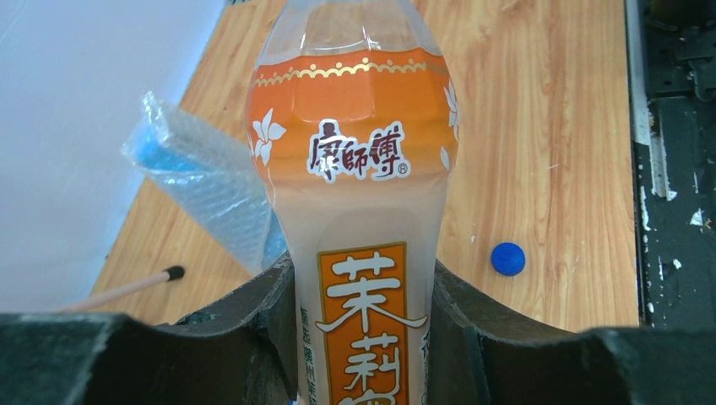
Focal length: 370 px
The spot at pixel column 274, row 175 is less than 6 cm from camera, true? Nope
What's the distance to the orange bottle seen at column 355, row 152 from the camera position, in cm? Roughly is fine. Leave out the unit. 8
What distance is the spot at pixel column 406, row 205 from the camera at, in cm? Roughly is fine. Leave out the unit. 8
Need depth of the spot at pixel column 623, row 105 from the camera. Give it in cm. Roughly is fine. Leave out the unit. 37
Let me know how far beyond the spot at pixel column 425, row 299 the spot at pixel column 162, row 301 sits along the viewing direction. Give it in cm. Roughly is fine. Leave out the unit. 40
